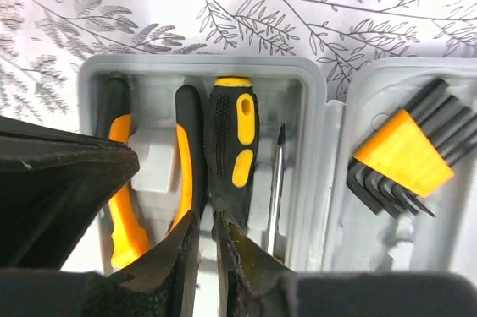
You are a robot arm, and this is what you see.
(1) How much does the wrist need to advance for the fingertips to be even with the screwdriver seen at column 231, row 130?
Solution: Roughly 31 millimeters.
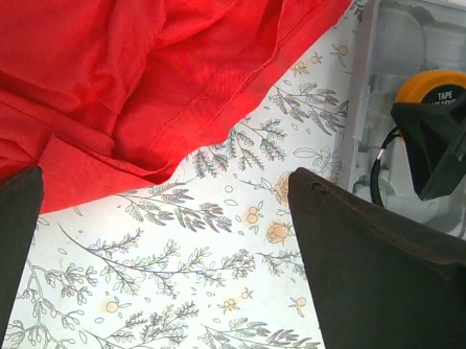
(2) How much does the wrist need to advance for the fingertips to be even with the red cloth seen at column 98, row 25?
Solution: Roughly 141 millimeters.
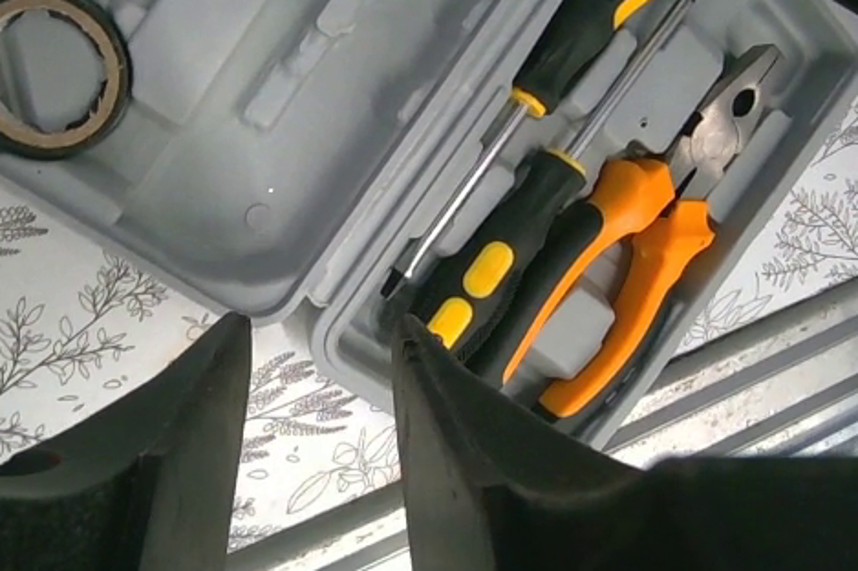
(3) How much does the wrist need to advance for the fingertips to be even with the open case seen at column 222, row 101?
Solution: Roughly 84 millimeters.
